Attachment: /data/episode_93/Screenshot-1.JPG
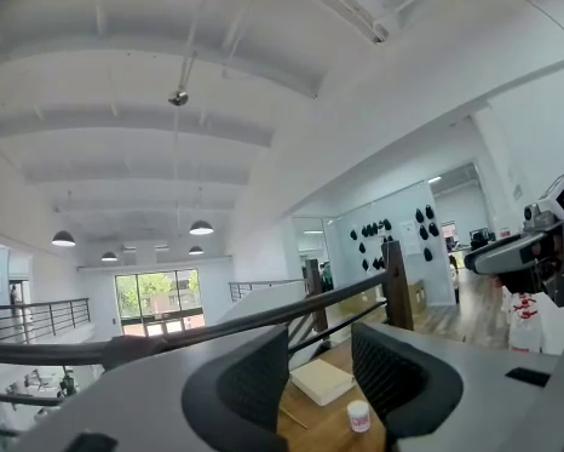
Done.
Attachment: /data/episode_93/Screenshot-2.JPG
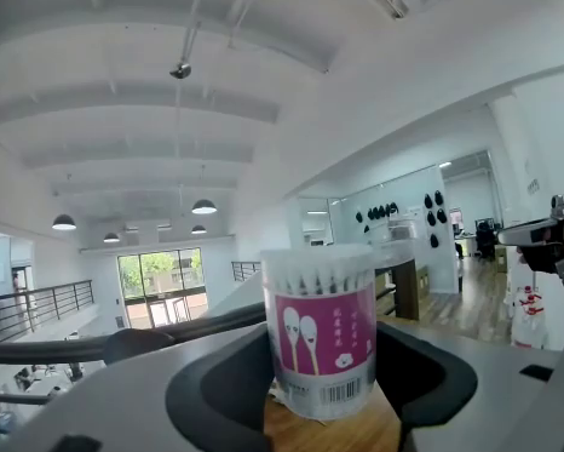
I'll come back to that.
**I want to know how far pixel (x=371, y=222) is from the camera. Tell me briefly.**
Approximately 371 centimeters.

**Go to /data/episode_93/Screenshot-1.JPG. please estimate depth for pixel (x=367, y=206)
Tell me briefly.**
Its depth is about 377 centimeters.

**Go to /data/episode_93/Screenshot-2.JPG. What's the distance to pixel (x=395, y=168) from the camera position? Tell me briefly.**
Roughly 313 centimeters.

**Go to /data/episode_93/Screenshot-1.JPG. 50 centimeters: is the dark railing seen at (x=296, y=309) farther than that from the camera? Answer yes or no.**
Yes

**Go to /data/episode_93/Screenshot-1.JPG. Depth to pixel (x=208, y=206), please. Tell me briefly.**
Approximately 528 centimeters.

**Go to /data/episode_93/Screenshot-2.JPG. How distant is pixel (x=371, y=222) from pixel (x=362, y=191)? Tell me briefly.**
Straight line: 74 centimeters.

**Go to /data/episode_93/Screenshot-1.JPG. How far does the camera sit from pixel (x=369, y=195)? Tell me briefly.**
The depth is 370 centimeters.

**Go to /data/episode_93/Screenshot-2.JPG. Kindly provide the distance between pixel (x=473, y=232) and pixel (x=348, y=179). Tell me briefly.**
472 centimeters

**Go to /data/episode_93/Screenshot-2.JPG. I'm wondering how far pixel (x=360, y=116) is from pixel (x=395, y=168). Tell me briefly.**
Around 205 centimeters.

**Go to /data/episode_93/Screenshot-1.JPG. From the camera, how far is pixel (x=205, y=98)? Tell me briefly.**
The camera is 240 centimeters from pixel (x=205, y=98).

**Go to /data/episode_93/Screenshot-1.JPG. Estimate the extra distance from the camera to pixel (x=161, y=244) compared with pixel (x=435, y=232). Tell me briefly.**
About 284 centimeters.

